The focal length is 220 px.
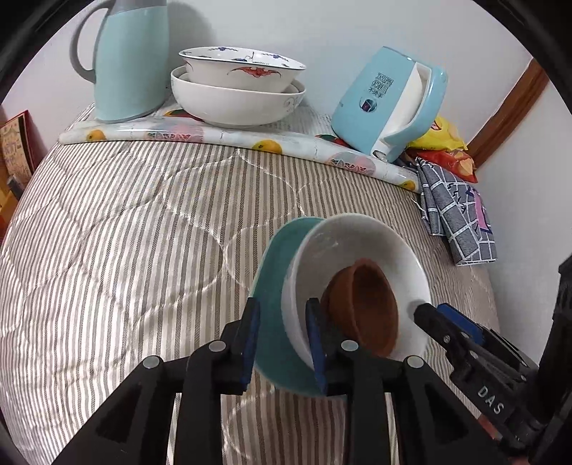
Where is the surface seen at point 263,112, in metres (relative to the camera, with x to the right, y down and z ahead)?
(-0.023, -0.161, 0.223)

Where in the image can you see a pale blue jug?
(125,57)

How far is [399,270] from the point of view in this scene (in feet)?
0.484

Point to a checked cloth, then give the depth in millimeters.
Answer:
[458, 215], 265 millimeters

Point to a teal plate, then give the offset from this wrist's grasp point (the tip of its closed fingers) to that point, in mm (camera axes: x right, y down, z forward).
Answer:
(275, 265), offset (-5, -23, 26)

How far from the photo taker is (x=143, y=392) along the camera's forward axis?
0.161ft

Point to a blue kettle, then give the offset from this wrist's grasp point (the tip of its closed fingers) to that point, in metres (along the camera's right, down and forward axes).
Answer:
(390, 104), offset (0.161, -0.251, 0.117)

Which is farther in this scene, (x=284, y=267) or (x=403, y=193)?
(x=403, y=193)

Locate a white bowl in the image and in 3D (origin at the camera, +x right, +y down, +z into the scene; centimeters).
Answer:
(361, 240), at (5.4, -0.6, 14.3)

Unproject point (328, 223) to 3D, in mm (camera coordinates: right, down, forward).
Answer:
(28, -15, 132)

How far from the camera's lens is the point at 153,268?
166 mm

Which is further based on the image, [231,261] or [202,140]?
[202,140]

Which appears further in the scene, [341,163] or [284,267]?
[341,163]

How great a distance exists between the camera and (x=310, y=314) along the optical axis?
0.097m

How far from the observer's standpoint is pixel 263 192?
23.9 cm

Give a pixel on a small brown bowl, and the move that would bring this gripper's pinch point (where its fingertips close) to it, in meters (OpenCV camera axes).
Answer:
[365, 304], offset (0.052, 0.000, -0.002)

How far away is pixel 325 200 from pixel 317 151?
0.072 metres

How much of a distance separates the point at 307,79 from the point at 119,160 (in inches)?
14.13

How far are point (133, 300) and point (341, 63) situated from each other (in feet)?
1.602

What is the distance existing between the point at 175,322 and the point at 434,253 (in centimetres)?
36.4

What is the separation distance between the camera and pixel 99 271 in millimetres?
146

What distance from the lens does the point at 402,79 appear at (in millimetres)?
214

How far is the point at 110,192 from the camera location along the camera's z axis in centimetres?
18.1
